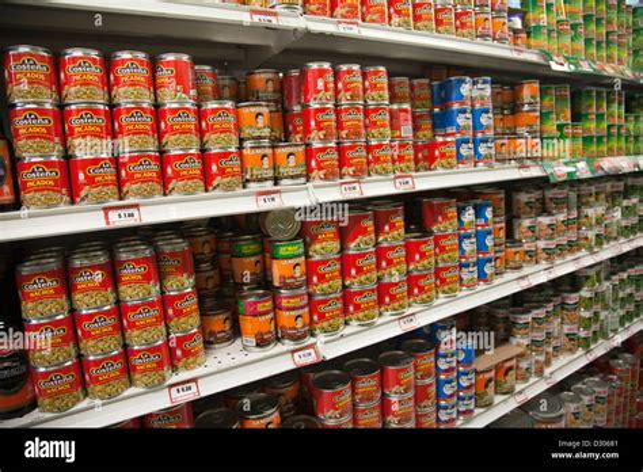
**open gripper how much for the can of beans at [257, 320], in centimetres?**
About 6.0 cm, judging by the image.

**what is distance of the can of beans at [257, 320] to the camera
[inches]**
Estimated at 34.7 in.

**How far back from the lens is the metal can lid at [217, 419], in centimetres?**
89.7 cm.

